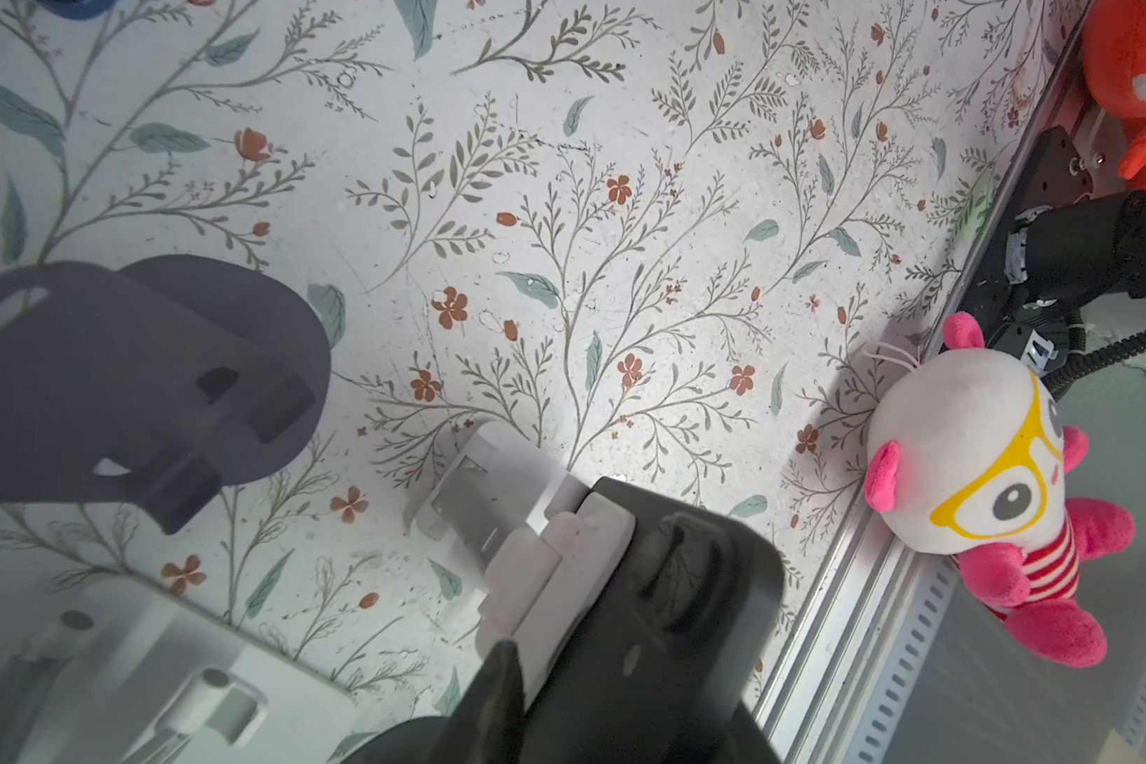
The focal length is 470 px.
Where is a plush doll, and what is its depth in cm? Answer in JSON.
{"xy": [975, 456], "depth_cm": 25.5}
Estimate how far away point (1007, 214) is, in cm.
36.1
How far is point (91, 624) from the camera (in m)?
0.164
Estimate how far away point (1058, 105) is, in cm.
38.3
